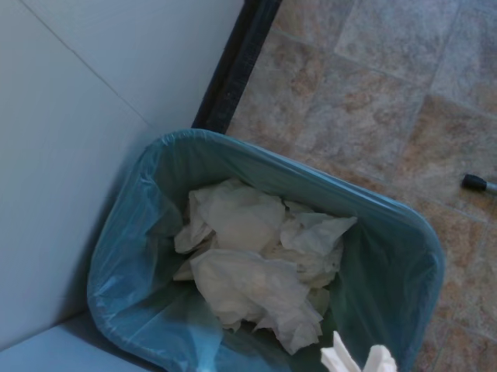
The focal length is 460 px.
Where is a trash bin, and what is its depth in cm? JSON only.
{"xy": [158, 318], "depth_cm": 69.4}
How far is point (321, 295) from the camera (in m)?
0.867
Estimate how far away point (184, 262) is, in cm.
89.5
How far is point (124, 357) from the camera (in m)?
0.606
